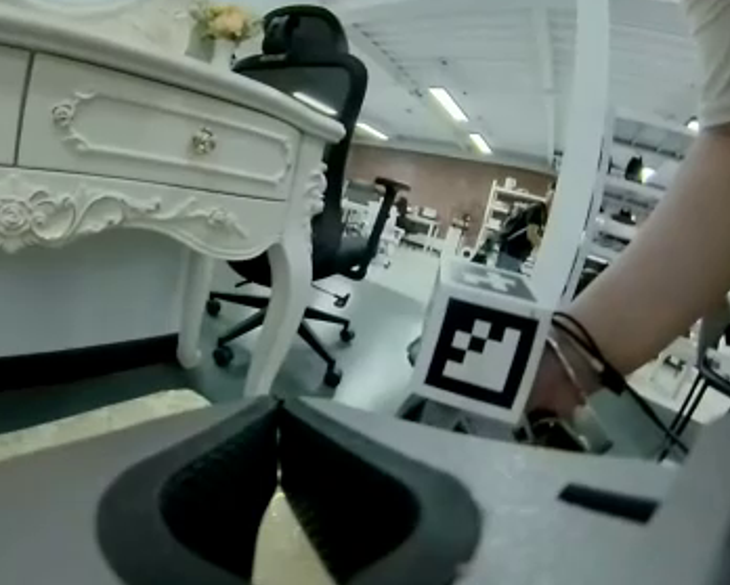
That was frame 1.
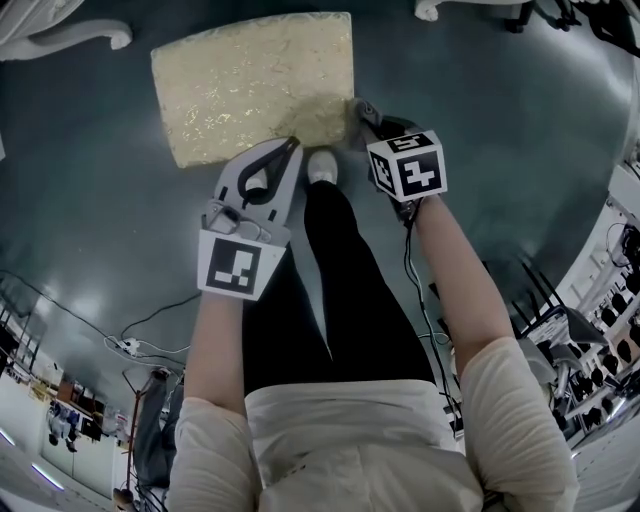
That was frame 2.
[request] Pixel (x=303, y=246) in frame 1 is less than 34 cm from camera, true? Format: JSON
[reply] {"result": false}
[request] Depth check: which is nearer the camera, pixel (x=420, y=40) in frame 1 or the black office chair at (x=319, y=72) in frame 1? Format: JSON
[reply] {"result": "black office chair at (x=319, y=72) in frame 1"}
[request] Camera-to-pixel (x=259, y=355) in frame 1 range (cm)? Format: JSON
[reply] {"result_cm": 64.5}
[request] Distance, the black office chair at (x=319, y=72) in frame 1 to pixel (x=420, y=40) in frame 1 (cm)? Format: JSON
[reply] {"result_cm": 355.3}
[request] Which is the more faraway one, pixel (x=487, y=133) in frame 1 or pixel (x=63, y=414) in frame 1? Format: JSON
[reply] {"result": "pixel (x=487, y=133) in frame 1"}
